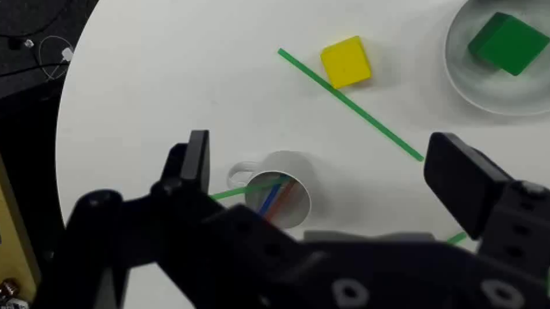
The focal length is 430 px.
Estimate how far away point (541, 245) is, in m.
0.092
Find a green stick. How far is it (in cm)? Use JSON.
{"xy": [290, 59], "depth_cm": 58.2}
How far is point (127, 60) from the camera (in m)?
0.652
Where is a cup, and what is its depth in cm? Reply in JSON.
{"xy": [285, 164], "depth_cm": 57.4}
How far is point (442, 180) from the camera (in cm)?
15.4
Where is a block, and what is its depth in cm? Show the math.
Location: (507, 44)
Endpoints: (482, 29), (534, 59)
Size in the image = √((534 − 482)² + (59 − 29)²) = 60 px
Actual size ≈ 6.3 cm
Depth = focal length × actual size ÷ size in the image = 430 × 6.3 ÷ 60 = 45.1 cm
